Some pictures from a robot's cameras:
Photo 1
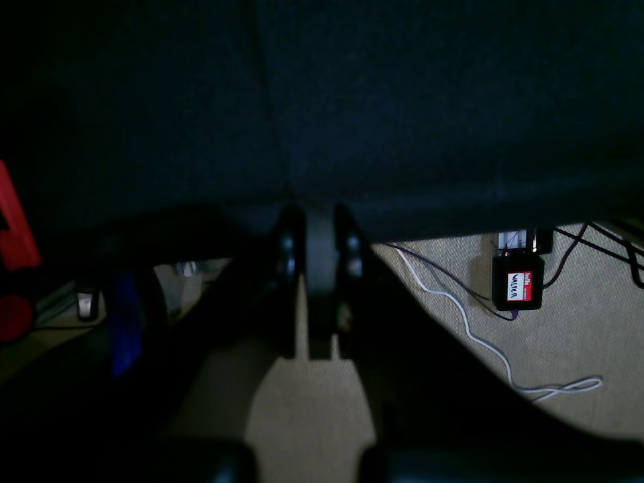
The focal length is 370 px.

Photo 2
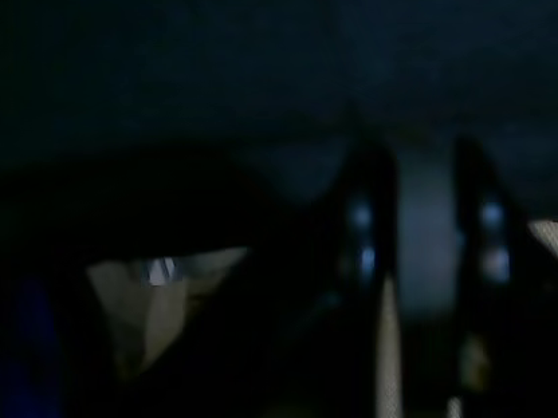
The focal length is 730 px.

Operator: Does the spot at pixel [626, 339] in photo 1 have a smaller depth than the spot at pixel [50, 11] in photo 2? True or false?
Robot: False
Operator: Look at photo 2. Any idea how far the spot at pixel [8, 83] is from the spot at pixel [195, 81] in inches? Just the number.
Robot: 1.9
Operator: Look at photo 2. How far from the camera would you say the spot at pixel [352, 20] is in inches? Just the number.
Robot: 6.1
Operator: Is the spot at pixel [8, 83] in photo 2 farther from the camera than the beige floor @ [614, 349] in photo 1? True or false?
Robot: False
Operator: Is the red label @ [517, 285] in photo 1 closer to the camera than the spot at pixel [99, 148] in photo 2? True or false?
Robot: False
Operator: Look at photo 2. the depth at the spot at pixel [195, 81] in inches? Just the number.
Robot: 6.7
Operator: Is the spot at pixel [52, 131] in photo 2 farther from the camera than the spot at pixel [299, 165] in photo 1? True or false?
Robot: True
